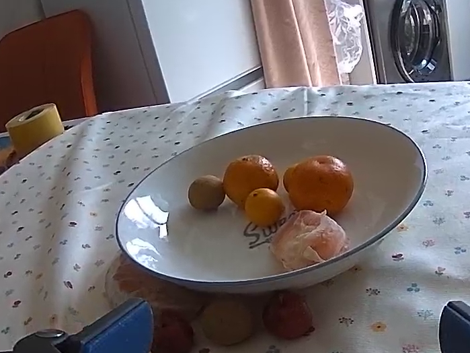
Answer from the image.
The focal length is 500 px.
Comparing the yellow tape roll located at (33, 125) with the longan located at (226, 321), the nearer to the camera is the longan.
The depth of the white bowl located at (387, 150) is 34.9 centimetres.
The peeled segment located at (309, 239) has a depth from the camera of 26.1 centimetres.
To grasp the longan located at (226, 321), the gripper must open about 2.7 centimetres.
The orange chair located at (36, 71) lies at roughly 119.3 centimetres from the camera.
